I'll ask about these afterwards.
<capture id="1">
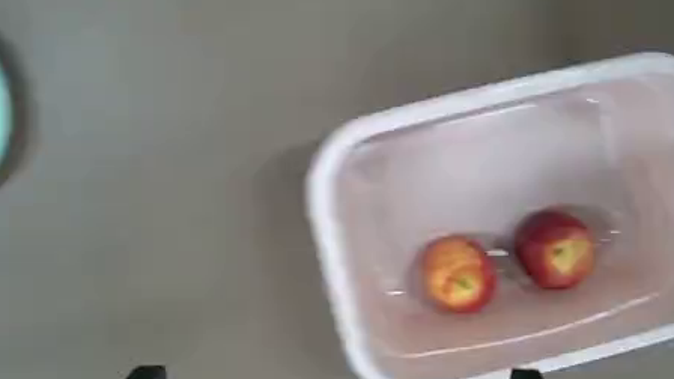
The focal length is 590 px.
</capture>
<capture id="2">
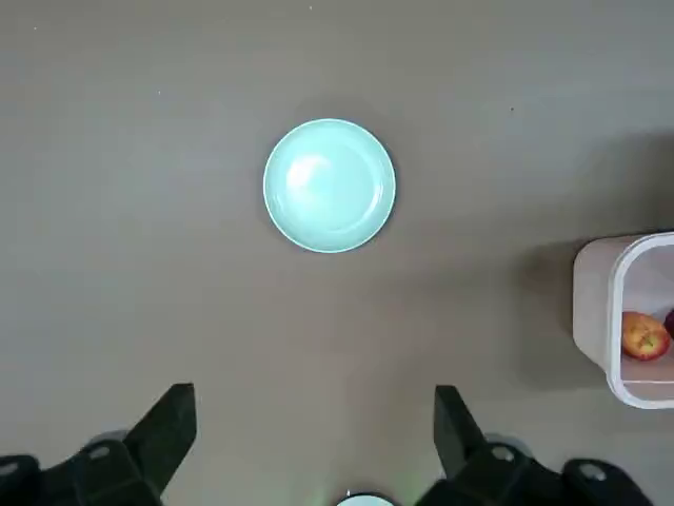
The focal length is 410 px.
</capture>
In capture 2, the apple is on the right.
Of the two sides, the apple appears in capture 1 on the right.
